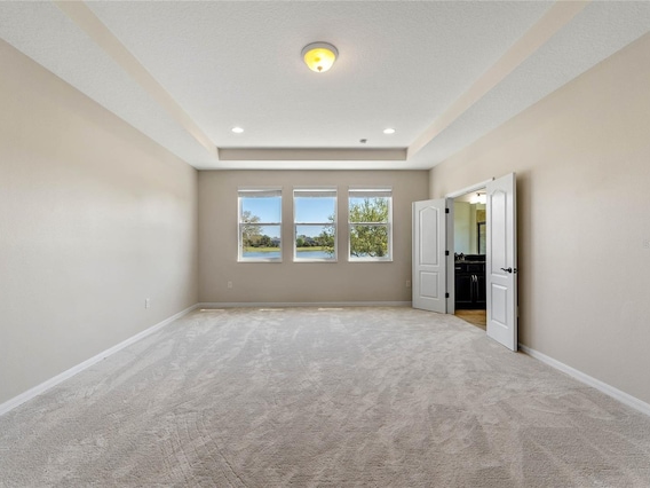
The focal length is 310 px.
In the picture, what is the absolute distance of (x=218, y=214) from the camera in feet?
19.9

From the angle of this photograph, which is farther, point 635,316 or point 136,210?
point 136,210

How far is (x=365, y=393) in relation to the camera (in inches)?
100

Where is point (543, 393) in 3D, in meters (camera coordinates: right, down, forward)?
(1.77, 1.22, 2.57)

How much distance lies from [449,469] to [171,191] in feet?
16.2

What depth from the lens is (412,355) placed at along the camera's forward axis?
3421 mm

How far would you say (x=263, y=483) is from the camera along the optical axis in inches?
62.1

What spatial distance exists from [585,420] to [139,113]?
16.0ft

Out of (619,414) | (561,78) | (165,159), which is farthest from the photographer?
(165,159)

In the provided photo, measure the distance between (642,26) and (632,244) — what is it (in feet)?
5.03

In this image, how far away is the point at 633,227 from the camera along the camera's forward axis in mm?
2394

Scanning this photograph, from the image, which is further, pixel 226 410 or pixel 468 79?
pixel 468 79

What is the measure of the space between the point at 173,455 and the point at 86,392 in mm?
1340

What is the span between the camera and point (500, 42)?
264 cm

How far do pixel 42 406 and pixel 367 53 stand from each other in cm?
387

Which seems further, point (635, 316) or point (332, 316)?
point (332, 316)

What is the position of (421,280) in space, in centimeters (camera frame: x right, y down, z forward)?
(182, 68, 590)

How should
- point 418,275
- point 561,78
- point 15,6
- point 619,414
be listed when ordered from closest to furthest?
point 15,6 → point 619,414 → point 561,78 → point 418,275

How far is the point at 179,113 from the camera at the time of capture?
3.76 meters

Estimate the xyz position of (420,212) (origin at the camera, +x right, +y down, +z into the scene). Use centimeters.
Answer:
(182, -60, 598)

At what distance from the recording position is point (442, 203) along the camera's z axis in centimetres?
556

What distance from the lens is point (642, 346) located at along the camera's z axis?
2.33 m

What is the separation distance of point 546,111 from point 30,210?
4826mm
